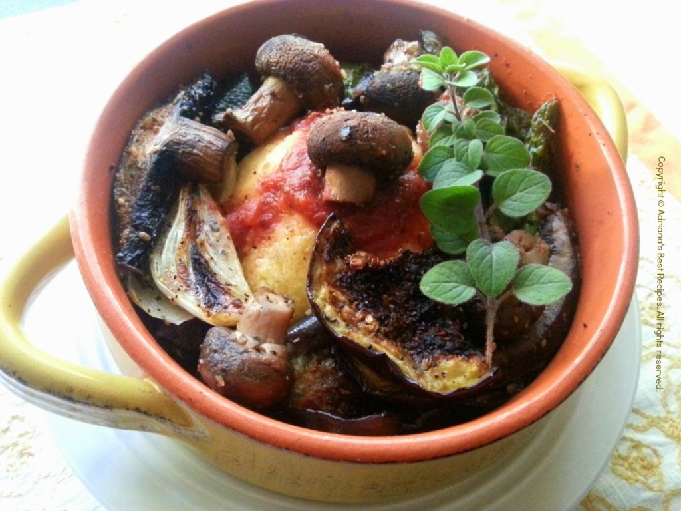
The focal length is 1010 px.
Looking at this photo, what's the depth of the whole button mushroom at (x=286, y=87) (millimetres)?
296 millimetres
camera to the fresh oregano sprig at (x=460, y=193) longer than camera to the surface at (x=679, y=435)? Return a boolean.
False
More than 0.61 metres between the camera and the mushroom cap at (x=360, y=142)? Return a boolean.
False
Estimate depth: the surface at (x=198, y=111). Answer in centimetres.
29.7 centimetres
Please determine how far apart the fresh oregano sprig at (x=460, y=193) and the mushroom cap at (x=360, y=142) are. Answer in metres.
0.030 metres
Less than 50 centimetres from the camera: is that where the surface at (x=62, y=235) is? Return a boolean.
True
